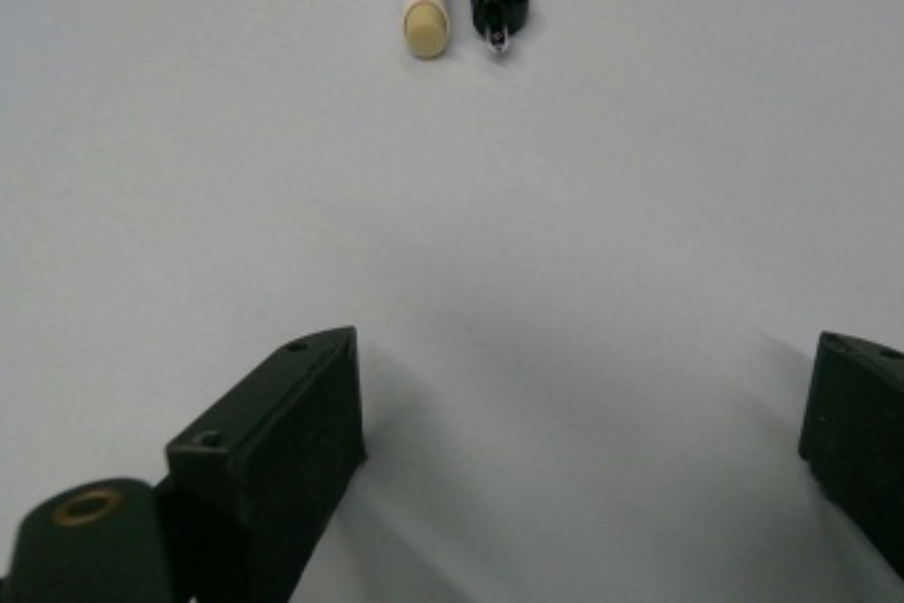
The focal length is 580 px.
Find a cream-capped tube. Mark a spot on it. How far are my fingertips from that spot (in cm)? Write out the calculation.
Where the fingertips would meet: pixel (570, 350), depth ≈ 11.2 cm
Cream-capped tube: pixel (426, 38), depth ≈ 14.7 cm
Ahead = object depth - fingertip depth = 14.7 - 11.2 = 3.5 cm
Right of the fingertips ≈ -3.4 cm
Down from the fingertips ≈ -7.8 cm
Straight-line distance = √(ahead² + right² + down²) = √(3.5² + (-3.4)² + (-7.8)²) = 9.2 cm
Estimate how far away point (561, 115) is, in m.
0.144
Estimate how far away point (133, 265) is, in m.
0.122
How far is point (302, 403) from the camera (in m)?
0.070
